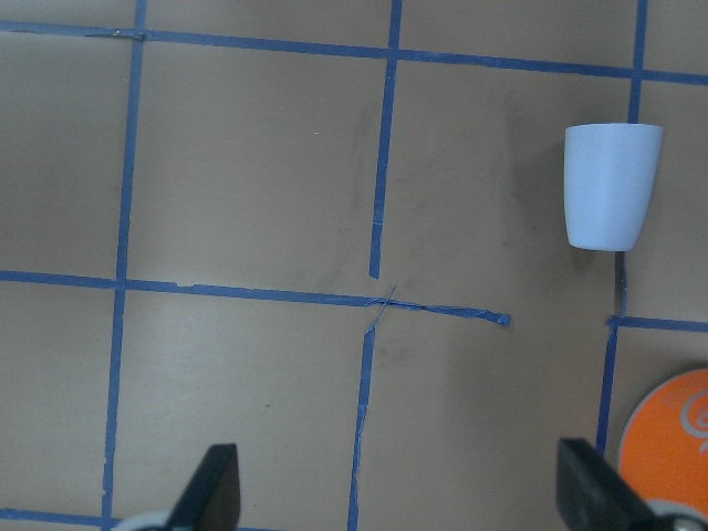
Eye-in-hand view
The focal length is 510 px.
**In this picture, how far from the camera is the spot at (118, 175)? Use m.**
0.492 meters

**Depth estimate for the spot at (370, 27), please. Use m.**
0.487 meters

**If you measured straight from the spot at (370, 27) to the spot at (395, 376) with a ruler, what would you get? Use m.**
0.336 meters

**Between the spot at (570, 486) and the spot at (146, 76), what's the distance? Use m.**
0.497 meters

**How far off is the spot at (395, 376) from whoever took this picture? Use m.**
0.502 meters

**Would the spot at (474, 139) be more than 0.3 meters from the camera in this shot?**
Yes

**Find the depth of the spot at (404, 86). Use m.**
0.490 meters

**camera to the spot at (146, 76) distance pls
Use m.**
0.488 meters

